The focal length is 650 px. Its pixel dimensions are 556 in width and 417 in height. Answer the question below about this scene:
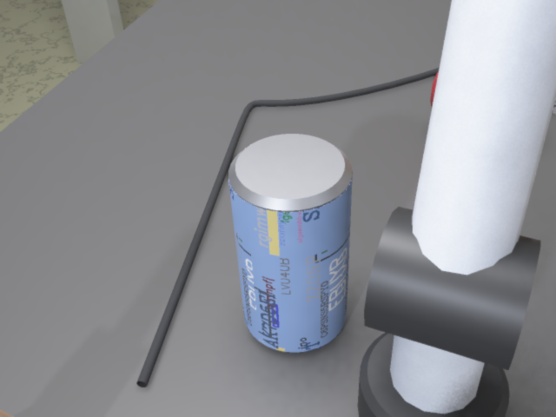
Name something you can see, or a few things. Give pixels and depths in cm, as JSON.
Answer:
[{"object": "can", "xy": [293, 239], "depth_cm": 33.1}]

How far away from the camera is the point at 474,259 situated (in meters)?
0.264

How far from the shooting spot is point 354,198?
50.8 cm

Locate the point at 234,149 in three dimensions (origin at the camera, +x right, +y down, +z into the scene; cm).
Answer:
(-3.7, -5.1, 56.0)

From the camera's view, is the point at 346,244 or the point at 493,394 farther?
the point at 346,244

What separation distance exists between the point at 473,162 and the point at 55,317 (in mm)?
300

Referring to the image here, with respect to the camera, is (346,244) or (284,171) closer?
(284,171)

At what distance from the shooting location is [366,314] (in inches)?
11.28

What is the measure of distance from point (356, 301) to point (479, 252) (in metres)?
0.173

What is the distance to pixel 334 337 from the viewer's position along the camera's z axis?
1.308 ft

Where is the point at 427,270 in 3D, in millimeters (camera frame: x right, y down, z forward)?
(63, 26, 271)

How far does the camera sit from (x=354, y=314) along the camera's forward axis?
41.9 cm

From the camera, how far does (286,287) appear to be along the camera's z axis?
0.355m

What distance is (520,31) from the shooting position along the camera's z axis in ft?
0.739

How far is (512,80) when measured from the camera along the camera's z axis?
0.762 ft

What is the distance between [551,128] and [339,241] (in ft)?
1.042

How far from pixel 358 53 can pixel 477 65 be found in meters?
0.472

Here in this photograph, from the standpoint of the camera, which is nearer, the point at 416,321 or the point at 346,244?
the point at 416,321
